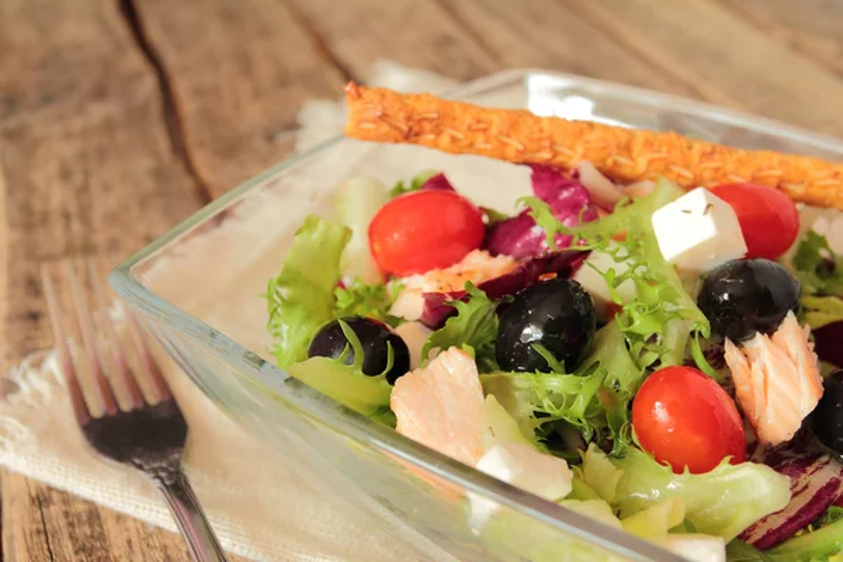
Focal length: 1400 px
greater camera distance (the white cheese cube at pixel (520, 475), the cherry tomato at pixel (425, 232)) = cherry tomato
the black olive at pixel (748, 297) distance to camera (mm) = 336
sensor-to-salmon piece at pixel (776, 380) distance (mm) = 327
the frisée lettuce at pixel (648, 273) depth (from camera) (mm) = 345
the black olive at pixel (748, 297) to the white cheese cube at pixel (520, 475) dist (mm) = 83
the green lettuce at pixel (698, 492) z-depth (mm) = 307
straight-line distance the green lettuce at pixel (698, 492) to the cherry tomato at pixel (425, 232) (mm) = 113
